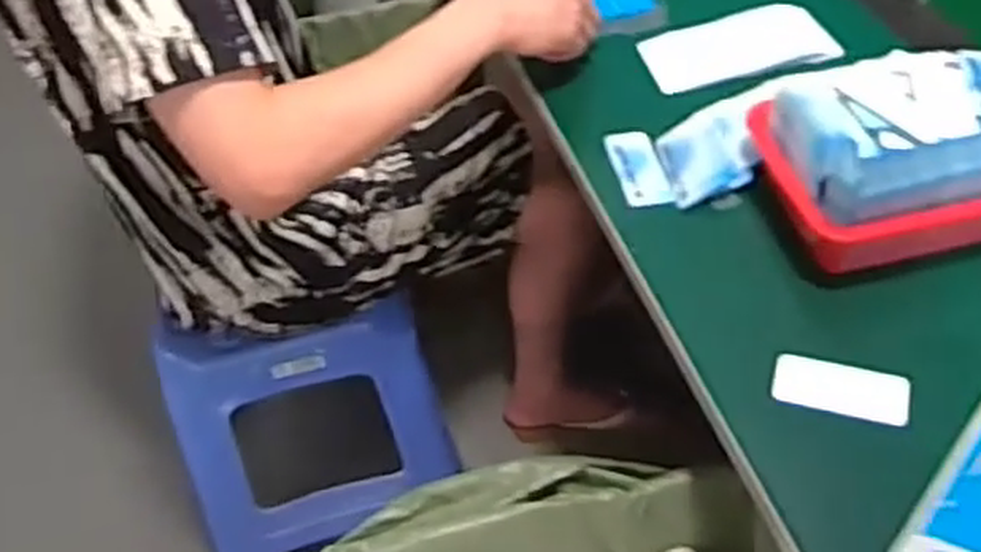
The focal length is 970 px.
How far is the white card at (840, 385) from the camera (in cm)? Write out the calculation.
Endpoints: (772, 375), (910, 404)
Actual span ≈ 9.2 cm
Apparent span = √((910 - 772)² + (404 - 375)²) = 141 px
Depth = focal length × actual span / apparent span = 970 × 9.2 / 141 = 63.3 cm
